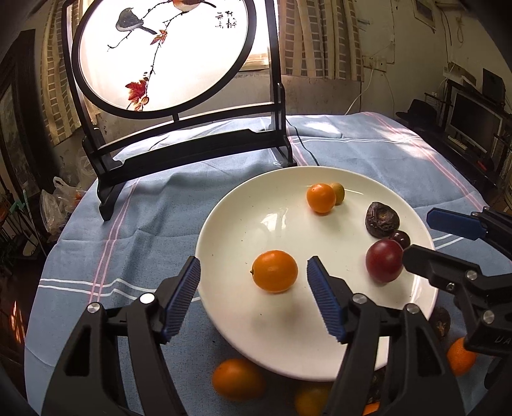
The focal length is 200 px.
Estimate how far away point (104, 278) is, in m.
0.189
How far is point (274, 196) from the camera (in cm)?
25.5
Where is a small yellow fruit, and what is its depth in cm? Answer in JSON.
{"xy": [338, 193], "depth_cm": 23.4}
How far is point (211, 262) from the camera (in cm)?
18.0
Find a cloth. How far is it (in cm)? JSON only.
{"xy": [144, 218], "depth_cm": 25.2}
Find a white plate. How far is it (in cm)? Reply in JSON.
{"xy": [243, 230], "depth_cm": 22.2}
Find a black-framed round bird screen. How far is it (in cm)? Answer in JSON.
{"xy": [166, 54], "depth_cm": 20.2}
